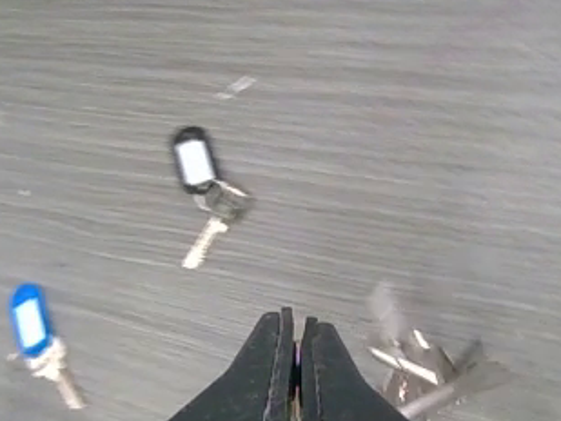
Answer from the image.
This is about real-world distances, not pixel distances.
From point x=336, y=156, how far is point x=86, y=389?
0.191 metres
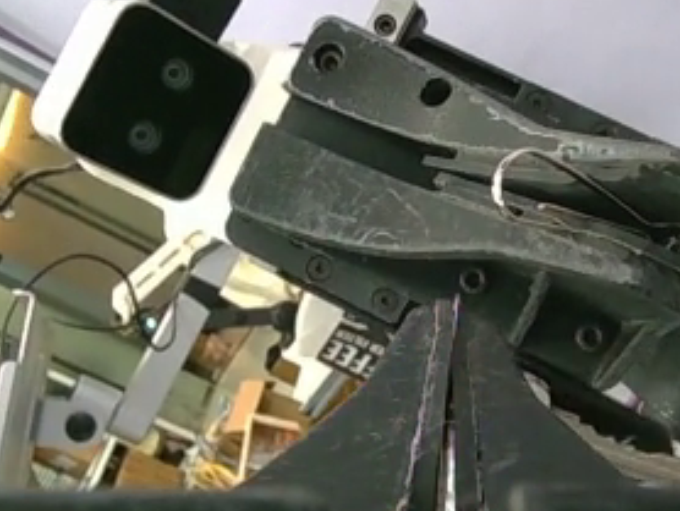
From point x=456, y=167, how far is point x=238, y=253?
0.582 metres
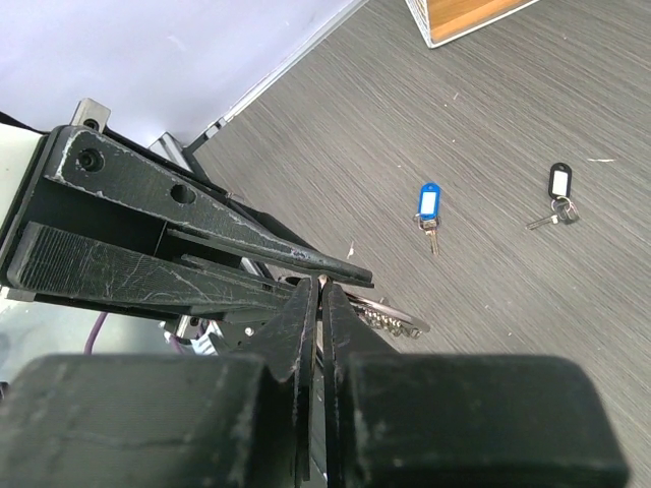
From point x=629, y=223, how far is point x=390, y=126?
0.291 metres
